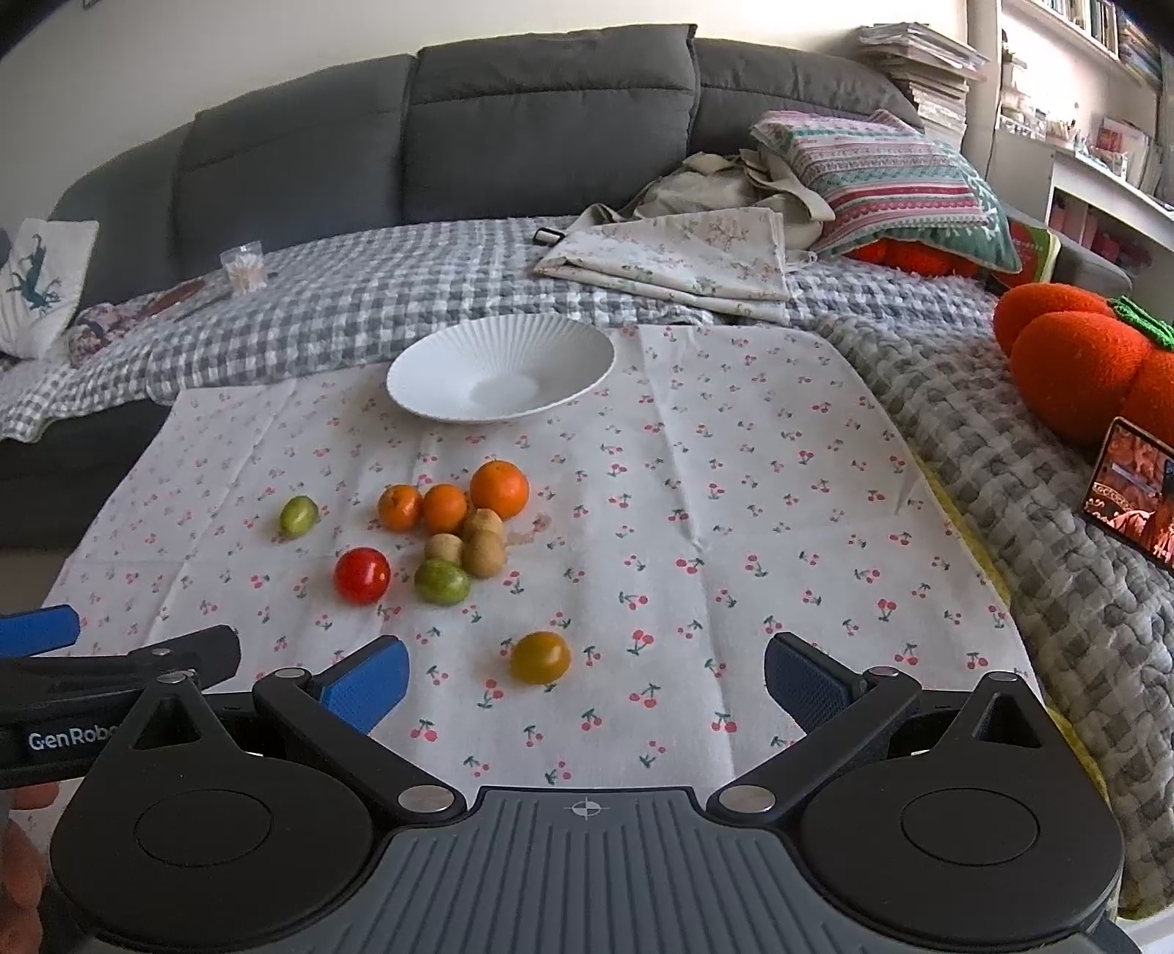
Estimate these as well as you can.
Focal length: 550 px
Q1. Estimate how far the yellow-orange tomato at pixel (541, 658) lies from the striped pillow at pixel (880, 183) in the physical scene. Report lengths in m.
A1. 0.762 m

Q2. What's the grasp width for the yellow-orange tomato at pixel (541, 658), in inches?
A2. 1.3 in

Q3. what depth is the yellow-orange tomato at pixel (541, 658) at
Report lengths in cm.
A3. 27.8 cm

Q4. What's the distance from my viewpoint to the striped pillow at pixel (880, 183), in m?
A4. 0.596 m

